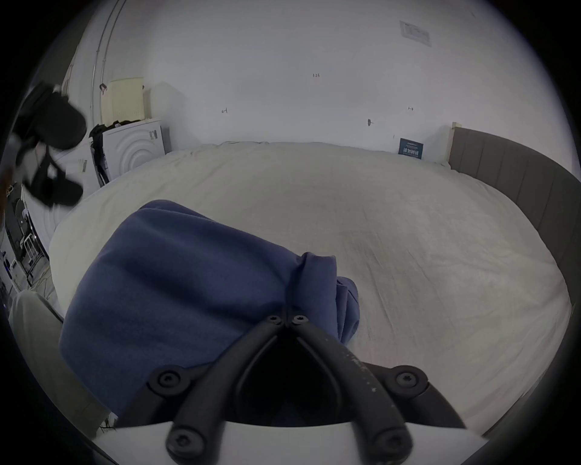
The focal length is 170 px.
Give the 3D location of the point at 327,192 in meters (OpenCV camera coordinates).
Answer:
(0.065, -0.070, 0.291)

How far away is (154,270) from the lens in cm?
9.1

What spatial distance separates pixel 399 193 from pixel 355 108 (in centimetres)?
87.8

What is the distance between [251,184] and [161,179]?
0.330 m

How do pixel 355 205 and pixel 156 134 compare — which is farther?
pixel 156 134

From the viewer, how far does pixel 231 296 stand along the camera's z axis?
101 mm

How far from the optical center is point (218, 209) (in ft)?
0.809

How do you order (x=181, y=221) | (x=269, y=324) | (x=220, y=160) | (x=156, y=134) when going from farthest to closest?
(x=156, y=134)
(x=220, y=160)
(x=181, y=221)
(x=269, y=324)

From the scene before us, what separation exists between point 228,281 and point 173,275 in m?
0.038

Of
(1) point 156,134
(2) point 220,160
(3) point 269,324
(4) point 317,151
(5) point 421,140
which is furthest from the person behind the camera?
(1) point 156,134

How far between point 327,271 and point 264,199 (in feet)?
0.616

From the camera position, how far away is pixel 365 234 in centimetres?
20.0

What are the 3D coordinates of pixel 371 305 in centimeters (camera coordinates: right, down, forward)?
(6.8, 6.1, 12.6)

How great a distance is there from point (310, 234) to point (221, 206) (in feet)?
0.491

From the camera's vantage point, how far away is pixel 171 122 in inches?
42.04

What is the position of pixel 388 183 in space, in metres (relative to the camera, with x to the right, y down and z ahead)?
(0.224, -0.114, 0.345)

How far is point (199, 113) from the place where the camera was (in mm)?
1006

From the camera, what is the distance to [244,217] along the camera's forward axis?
229mm

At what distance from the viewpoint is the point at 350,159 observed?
0.517 metres

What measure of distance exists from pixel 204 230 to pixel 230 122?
4.128ft

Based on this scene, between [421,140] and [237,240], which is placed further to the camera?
[421,140]

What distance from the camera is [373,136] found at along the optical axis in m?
0.895

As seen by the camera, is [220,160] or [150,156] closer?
[220,160]
